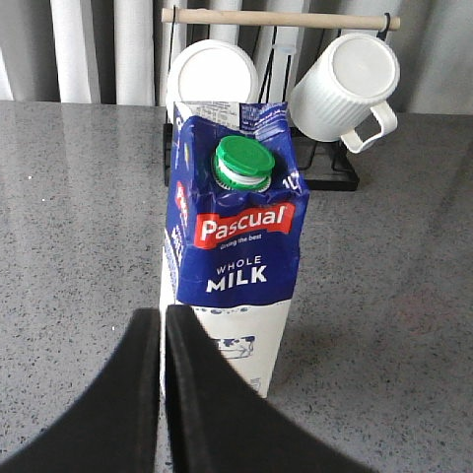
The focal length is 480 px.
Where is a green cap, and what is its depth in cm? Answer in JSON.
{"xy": [242, 162], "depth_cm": 23.8}
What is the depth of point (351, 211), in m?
0.535
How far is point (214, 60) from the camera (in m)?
0.456
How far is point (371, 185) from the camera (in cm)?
57.7
